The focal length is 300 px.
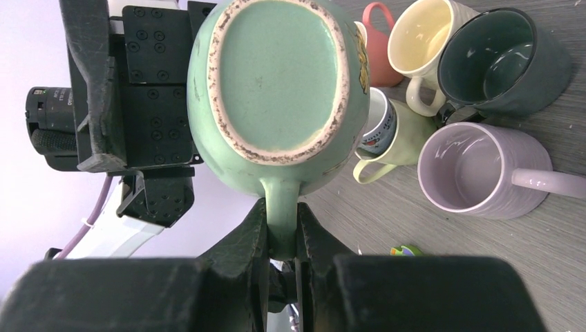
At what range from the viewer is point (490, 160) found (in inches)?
13.70

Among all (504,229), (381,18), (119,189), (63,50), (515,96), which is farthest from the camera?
(63,50)

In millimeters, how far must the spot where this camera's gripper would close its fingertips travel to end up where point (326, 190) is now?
475

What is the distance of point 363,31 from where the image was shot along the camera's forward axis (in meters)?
0.41

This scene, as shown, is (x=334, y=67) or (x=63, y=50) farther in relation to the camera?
(x=63, y=50)

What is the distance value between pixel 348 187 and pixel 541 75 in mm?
339

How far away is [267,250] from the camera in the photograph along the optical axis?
10.7 cm

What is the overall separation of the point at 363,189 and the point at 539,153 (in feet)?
0.88

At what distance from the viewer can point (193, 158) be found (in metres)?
0.19

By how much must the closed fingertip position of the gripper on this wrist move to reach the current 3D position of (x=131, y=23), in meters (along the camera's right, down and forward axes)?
(-0.086, -0.101, 0.018)

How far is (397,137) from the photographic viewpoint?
364 millimetres

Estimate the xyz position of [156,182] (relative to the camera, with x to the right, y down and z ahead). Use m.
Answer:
(-0.121, 0.012, 0.271)

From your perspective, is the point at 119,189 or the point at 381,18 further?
the point at 381,18

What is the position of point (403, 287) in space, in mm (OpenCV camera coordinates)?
(12, 13, 32)

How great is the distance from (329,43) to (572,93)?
0.33 m

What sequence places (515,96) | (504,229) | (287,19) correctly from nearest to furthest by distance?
(287,19)
(515,96)
(504,229)

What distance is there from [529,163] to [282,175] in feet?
0.91

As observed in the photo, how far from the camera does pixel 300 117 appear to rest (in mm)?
100

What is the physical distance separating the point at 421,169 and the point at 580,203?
141mm

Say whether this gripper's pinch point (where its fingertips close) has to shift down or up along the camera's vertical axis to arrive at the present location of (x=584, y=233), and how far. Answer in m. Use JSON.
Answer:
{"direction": "down", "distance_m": 0.041}

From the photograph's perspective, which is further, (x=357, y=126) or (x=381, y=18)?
(x=381, y=18)

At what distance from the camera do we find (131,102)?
0.558 feet

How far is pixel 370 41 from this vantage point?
15.98 inches

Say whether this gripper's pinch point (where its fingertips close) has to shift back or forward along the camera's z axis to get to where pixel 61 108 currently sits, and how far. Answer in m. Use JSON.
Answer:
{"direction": "forward", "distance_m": 0.073}

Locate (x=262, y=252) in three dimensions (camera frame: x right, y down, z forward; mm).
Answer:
(-8, 25, 90)

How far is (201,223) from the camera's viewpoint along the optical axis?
82.5 cm

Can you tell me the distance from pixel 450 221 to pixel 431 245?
0.147ft
